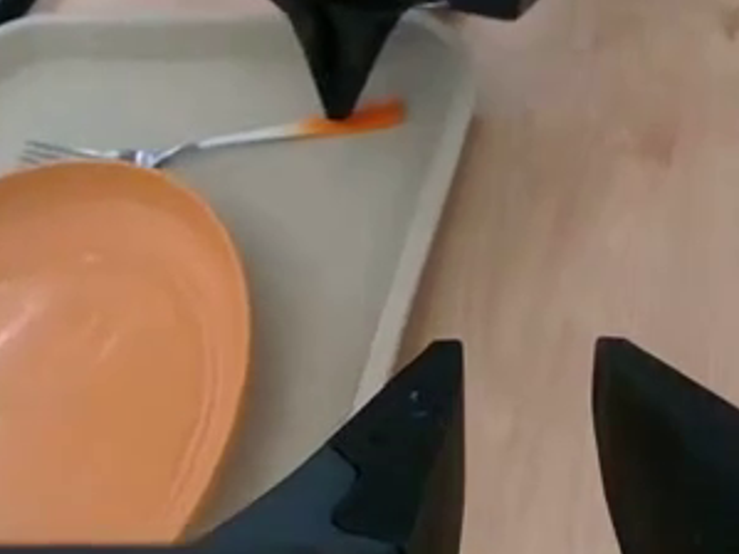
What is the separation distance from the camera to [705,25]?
37.4cm

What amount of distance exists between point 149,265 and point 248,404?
9.1cm

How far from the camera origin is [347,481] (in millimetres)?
68

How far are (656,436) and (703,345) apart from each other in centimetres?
24.2

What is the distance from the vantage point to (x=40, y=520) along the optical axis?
1.167 ft

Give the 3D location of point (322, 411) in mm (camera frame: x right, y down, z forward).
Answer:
(-19, 55, 337)

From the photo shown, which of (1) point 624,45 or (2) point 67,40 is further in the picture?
(2) point 67,40

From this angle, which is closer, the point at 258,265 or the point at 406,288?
the point at 406,288

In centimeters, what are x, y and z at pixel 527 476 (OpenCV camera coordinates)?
(5.9, 7.4, 29.6)

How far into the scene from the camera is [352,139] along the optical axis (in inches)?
16.05

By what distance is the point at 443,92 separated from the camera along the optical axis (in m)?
0.388

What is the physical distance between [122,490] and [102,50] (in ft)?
0.928

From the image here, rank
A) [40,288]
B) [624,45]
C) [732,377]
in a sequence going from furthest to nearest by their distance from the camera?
[40,288]
[624,45]
[732,377]

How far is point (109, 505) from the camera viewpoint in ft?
1.140

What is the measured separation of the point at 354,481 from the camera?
68mm

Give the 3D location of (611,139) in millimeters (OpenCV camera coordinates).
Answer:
(112, -63, 359)

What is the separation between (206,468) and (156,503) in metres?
0.040

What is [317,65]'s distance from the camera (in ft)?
1.231

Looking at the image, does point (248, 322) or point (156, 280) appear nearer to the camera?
point (248, 322)

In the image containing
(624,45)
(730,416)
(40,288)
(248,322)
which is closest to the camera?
(730,416)

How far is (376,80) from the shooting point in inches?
16.61

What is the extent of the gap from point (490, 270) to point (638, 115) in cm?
10.4

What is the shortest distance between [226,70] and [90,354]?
0.179 meters
